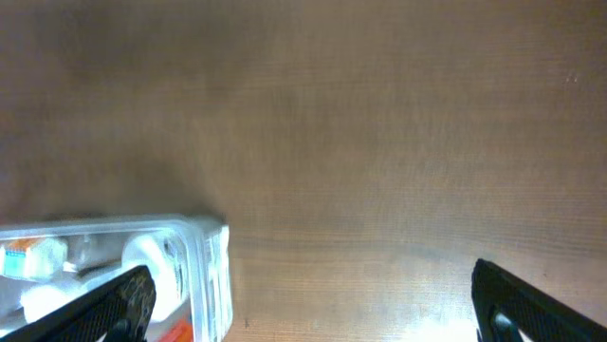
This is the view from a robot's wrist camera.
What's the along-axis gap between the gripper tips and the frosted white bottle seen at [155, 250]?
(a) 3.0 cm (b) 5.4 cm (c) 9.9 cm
(c)
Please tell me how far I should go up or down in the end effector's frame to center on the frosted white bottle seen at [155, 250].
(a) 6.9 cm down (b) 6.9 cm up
(a)
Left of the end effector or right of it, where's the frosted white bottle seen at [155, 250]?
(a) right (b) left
(b)
